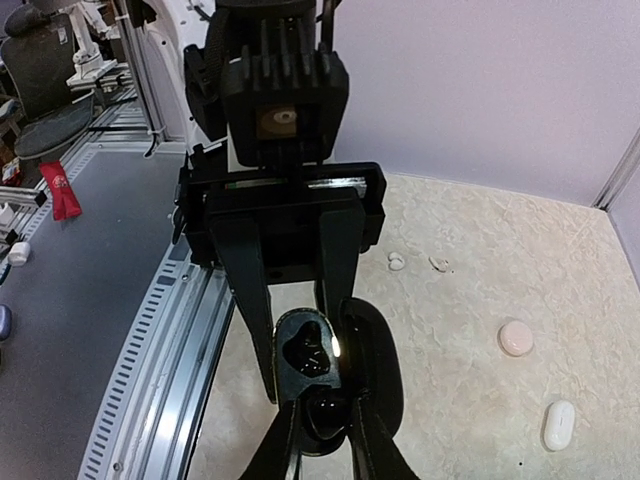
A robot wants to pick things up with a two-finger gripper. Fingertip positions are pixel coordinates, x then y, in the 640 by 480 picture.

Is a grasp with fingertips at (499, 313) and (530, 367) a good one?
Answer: Yes

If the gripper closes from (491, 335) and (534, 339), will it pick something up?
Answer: Yes

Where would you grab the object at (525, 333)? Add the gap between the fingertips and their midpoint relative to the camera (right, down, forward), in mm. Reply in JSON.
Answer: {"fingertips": [[498, 321], [529, 359]], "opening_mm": 71, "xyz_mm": [260, 137, 395]}

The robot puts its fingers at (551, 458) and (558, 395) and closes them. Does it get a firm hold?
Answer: Yes

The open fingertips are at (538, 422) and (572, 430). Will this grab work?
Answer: Yes

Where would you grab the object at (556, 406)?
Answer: [[536, 413], [575, 437]]

